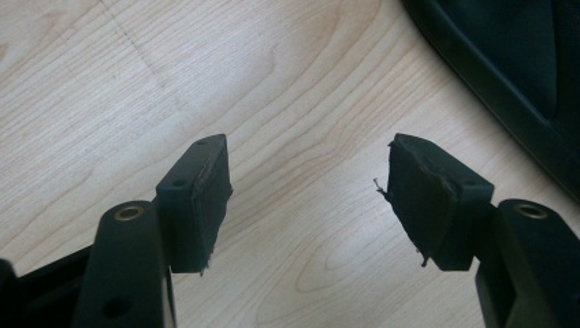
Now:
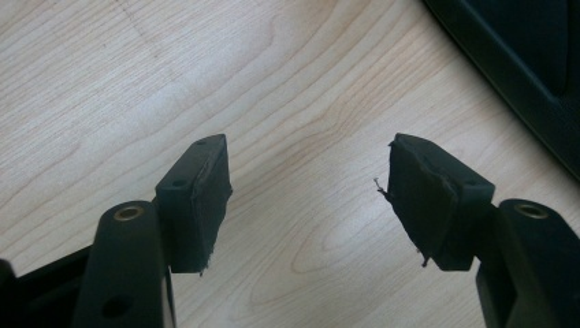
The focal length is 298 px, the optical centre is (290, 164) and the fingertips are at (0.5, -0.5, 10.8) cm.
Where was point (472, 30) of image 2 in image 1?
[465, 55]
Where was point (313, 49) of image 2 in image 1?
[313, 76]
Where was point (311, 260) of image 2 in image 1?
[314, 279]
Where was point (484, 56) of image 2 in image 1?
[478, 80]
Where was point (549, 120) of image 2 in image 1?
[542, 141]
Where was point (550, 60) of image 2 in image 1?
[541, 84]
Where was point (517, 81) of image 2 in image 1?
[510, 103]
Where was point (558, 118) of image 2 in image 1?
[551, 139]
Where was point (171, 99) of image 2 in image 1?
[178, 126]
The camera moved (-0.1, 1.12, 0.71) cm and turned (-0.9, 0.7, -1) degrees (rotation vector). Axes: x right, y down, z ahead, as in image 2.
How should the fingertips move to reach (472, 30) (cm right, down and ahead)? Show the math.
Same point in image 1: (465, 55)
Lens distortion: small
With the camera's turn undone = (465, 55) rotated by (0.9, -0.7, 1) degrees = (463, 54)
Disparity in y = 54 - 30 = 24 px
Pixels from centre = 54 - 164 = -110 px
Depth = (focal length × move down - pixels from centre × move ahead) / disparity = (298 × 1.12 - (-110) × 0.71) / 24 = (333.76 - (-78.1)) / 24 = 411.86 / 24 = 17.2 cm
Right of the camera = (x - centre x) × depth / focal length = (472 - 290) × 17.2 / 298 = 10.5 cm
Down from the camera = (y - centre y) × depth / focal length = (30 - 164) × 17.2 / 298 = -7.7 cm
From the fingertips = (right, down, depth) - fingertips = (10.5, -7.7, 17.2) - (0.5, -0.5, 10.8) = (10.0, -7.2, 6.4) cm
Would closing now pinch that exact spot? no
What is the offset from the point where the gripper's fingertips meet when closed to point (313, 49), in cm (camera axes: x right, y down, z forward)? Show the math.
Same point in image 1: (313, 76)
Lens distortion: small
With the camera's turn undone = (313, 76) rotated by (0.9, -0.7, 1) degrees = (311, 71)
Disparity in y = 71 - 49 = 22 px
Pixels from centre = 71 - 164 = -93 px
Depth = (focal length × move down - pixels from centre × move ahead) / disparity = (298 × 1.12 - (-93) × 0.71) / 22 = (333.76 - (-66.03)) / 22 = 399.79 / 22 = 18.2 cm
Right of the camera = (x - centre x) × depth / focal length = (313 - 290) × 18.2 / 298 = 1.4 cm
Down from the camera = (y - centre y) × depth / focal length = (49 - 164) × 18.2 / 298 = -7.0 cm
From the fingertips = (right, down, depth) - fingertips = (1.4, -7.0, 18.2) - (0.5, -0.5, 10.8) = (0.9, -6.5, 7.4) cm
Would closing now pinch that exact spot? no
